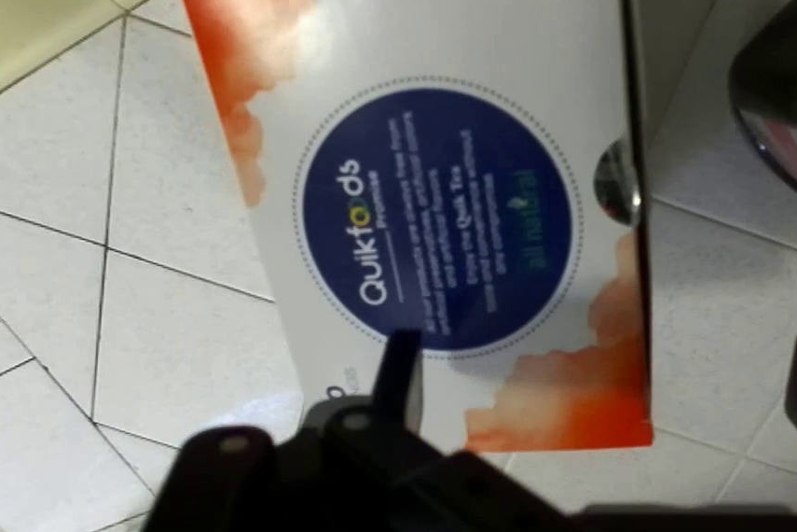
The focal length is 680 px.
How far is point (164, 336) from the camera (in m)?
0.343
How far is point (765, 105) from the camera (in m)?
0.213
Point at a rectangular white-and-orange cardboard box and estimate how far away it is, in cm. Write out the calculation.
Location: (416, 64)
Edge pixels: (247, 205), (637, 186)
Span in pixels = √((637 − 247)² + (205 − 186)²) = 390 px
Actual span ≈ 9.3 cm
Depth = focal length × actual span / span in pixels = 680 × 9.3 / 390 = 16.2 cm
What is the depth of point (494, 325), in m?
0.171
